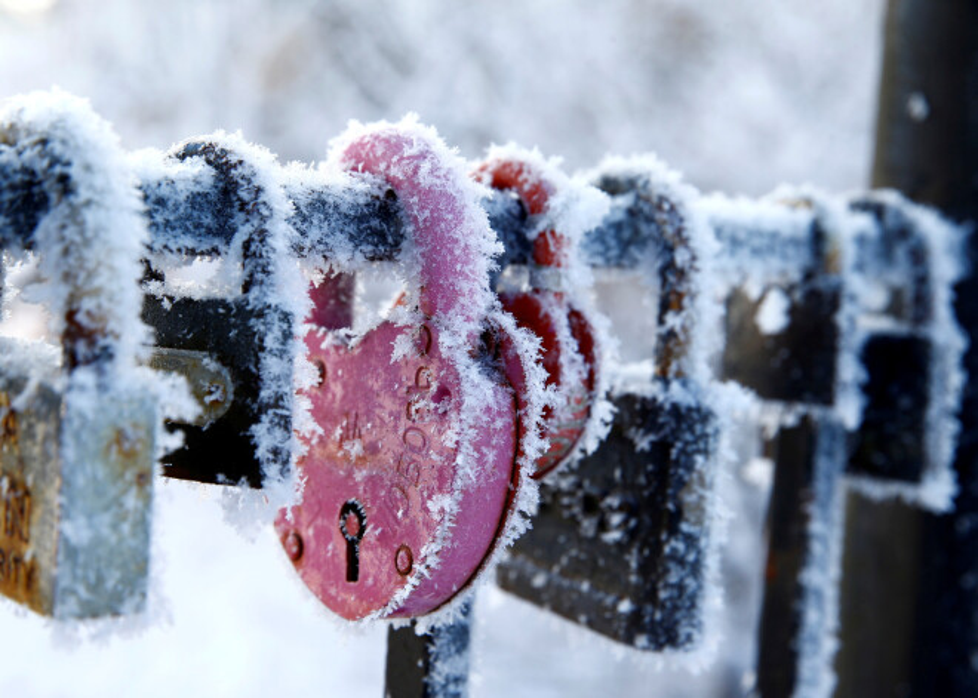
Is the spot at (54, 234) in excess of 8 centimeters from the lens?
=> Yes.
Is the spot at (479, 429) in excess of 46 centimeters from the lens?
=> No.
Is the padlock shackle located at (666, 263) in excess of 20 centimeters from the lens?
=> Yes.
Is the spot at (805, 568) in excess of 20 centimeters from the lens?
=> Yes.
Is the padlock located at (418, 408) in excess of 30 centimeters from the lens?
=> No.
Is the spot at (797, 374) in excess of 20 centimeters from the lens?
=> Yes.
